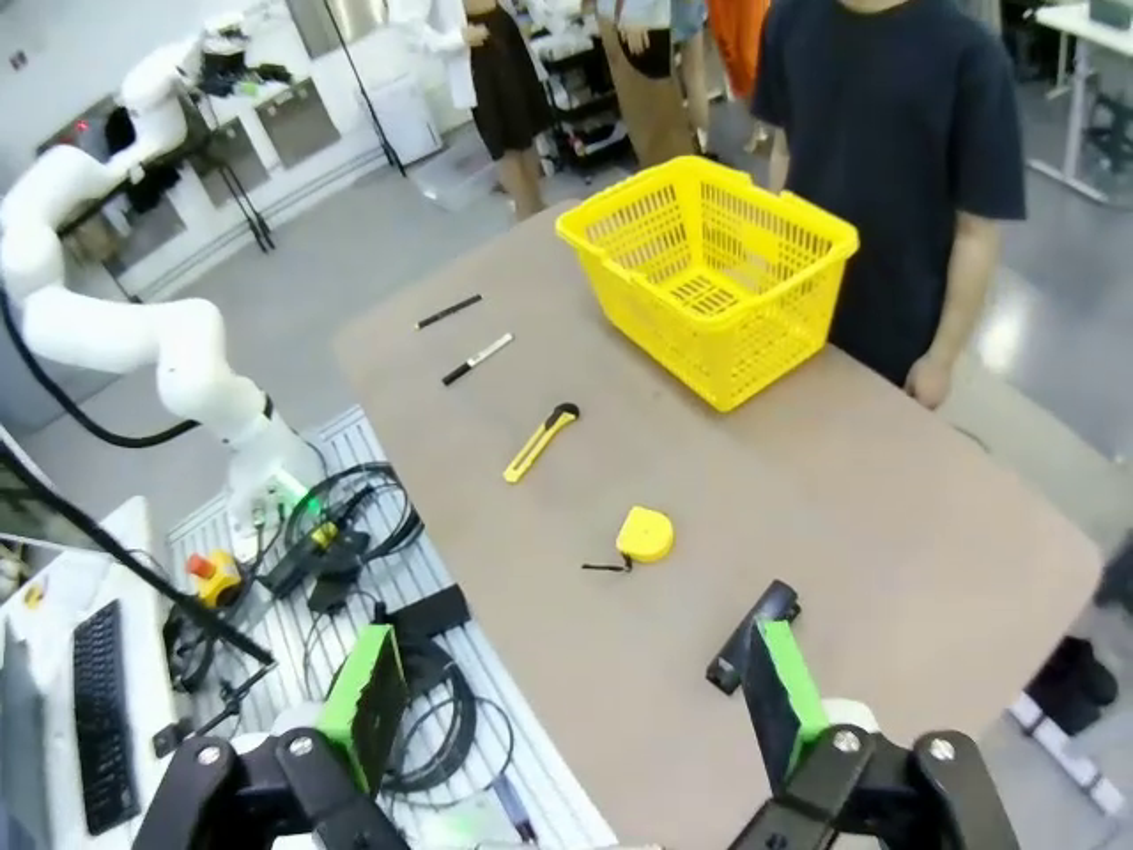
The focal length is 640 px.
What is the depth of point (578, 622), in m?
0.682
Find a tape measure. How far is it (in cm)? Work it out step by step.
Position in the image: (647, 533)
Edge pixels: (615, 571), (663, 514)
Span in the image = √((663 - 615)² + (571 - 514)²) = 75 px
Real span ≈ 8.4 cm
Distance = focal length · real span / span in the image = 640 · 8.4 / 75 = 71.7 cm
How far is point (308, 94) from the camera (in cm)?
356.6
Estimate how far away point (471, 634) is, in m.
0.862
